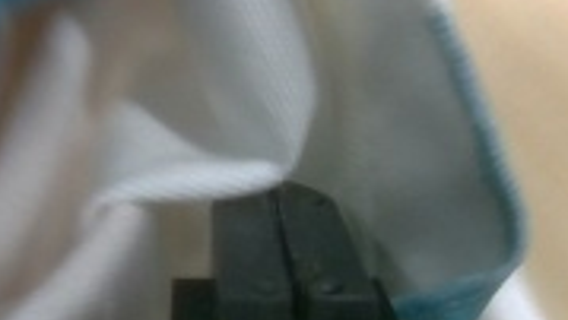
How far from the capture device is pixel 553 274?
0.533ft

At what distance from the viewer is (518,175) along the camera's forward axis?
0.551 feet

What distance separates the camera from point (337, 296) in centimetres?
7.6

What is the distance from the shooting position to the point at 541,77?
17.8cm

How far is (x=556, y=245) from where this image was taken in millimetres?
165

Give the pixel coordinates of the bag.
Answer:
(214,153)

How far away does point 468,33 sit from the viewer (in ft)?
0.579

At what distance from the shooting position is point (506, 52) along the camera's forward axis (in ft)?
0.582
